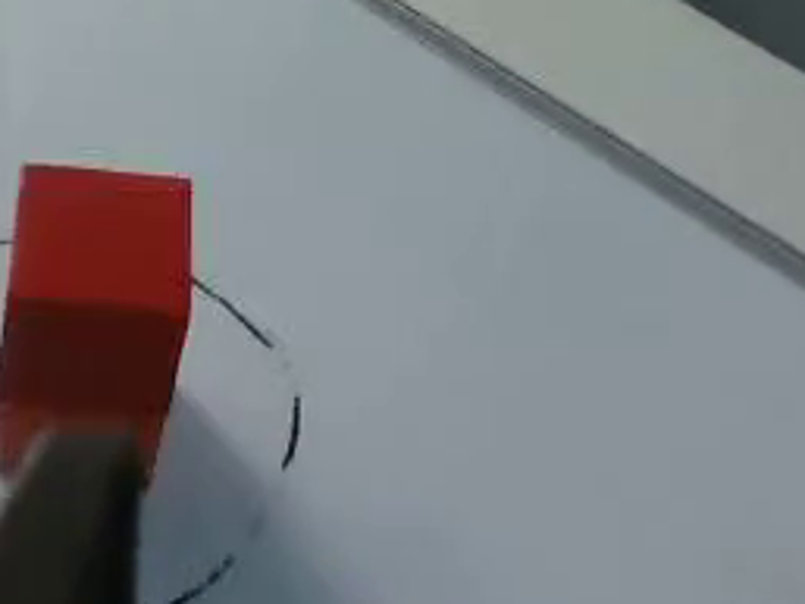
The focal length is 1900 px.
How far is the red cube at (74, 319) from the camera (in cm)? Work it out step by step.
Actual span ≈ 4.9 cm
Opposite edges: (3, 312), (187, 332)
Span in pixels = √((187 - 3)² + (332 - 312)²) = 185 px
Distance = focal length × actual span / span in pixels = 1900 × 4.9 / 185 = 50.3 cm
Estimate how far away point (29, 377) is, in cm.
53.2
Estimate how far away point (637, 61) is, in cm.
79.3
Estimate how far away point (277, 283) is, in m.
0.655
